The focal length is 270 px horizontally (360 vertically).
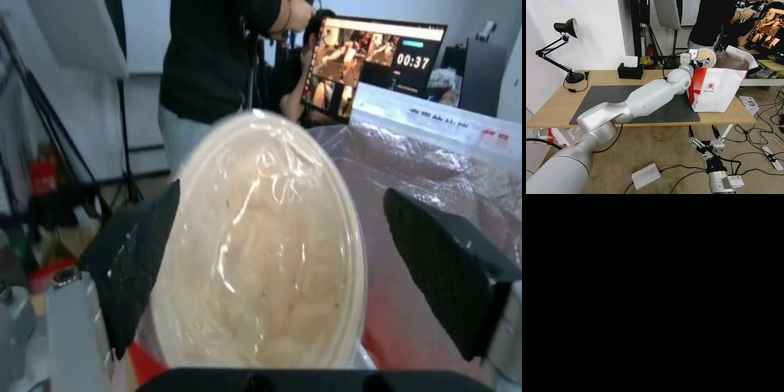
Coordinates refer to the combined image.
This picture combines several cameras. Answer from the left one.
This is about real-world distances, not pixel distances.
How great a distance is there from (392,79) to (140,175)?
227.6 cm

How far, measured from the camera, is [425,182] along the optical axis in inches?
11.41

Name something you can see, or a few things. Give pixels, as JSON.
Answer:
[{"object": "bowl", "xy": [261, 251]}]

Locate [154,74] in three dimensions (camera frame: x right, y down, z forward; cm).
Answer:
(-92.2, -81.8, 232.8)

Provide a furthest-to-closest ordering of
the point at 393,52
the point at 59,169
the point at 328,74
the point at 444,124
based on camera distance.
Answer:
1. the point at 59,169
2. the point at 328,74
3. the point at 393,52
4. the point at 444,124

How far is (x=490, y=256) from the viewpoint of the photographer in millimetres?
81

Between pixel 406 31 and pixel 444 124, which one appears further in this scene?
pixel 406 31

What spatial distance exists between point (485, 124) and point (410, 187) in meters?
0.08

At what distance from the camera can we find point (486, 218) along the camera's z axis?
0.25 m

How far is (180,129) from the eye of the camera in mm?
979

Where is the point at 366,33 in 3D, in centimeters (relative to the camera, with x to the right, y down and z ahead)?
(52.0, -60.3, 128.2)

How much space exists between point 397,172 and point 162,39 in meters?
2.33

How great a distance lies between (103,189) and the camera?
241.4 centimetres

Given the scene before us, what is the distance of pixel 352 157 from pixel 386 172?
0.04 metres

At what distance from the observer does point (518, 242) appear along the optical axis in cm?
23.3

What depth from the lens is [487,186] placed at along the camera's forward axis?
25.7 cm

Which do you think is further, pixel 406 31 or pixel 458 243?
pixel 406 31

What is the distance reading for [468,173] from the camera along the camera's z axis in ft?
0.88
